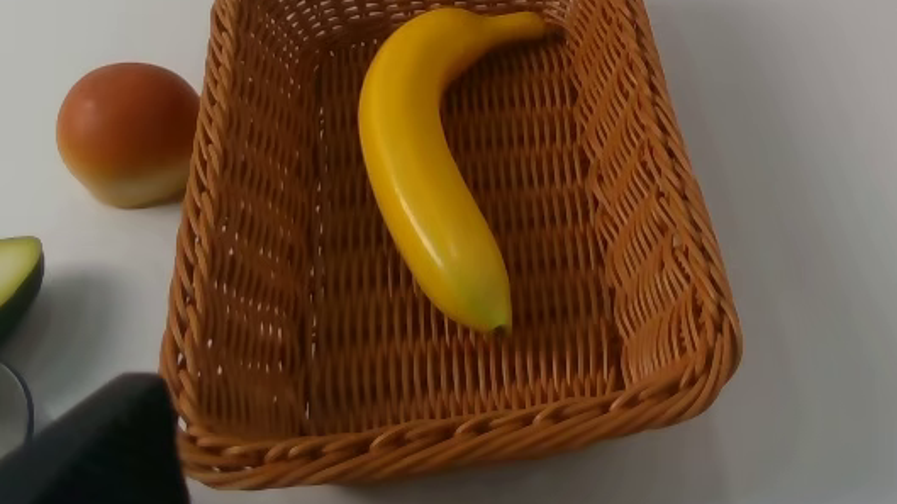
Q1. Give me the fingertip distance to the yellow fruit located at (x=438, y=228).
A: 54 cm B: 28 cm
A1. B

